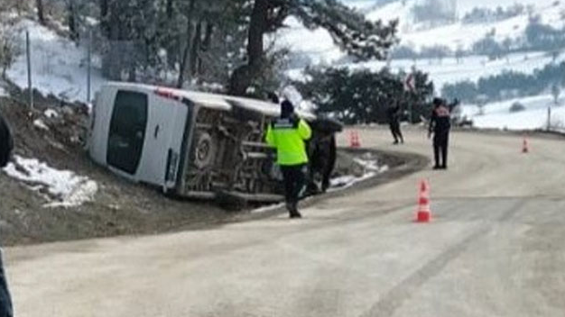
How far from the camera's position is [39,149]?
928 inches

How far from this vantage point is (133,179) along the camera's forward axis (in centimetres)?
2453

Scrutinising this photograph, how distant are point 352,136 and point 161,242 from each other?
29945 mm

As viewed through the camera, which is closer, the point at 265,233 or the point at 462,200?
the point at 265,233

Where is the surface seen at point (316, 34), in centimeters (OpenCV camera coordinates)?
(137, -505, 4984)

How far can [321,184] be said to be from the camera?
2842 centimetres

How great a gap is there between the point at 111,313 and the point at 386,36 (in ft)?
106

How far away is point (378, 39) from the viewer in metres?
40.4

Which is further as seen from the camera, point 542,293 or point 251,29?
point 251,29

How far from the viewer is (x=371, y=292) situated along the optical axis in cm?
1078

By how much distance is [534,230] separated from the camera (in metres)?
17.9

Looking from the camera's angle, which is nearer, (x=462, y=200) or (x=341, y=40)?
(x=462, y=200)

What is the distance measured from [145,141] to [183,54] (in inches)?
513

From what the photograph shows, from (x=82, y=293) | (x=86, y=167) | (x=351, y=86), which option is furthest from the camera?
(x=351, y=86)

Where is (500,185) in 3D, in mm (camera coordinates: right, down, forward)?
(5100, 630, 28606)

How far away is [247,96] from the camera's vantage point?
37.4 metres

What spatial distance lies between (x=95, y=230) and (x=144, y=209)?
3217 millimetres

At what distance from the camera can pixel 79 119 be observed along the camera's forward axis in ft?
89.9

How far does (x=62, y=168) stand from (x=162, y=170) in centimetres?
201

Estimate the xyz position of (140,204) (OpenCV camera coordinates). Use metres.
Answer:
(-2.71, 0.89, 23.03)

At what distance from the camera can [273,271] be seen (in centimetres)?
1217

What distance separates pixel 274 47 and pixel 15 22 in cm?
2474

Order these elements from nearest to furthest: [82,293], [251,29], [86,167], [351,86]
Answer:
[82,293], [86,167], [251,29], [351,86]
